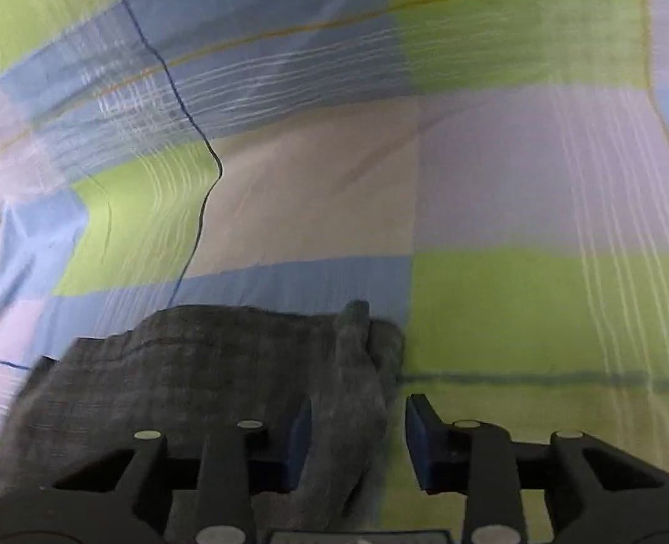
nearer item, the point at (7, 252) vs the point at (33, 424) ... The point at (33, 424)
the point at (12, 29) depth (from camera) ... 283 millimetres
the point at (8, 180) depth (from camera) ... 420 millimetres
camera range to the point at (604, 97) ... 270 millimetres
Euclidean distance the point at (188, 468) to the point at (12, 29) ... 395 millimetres
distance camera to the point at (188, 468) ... 83 millimetres
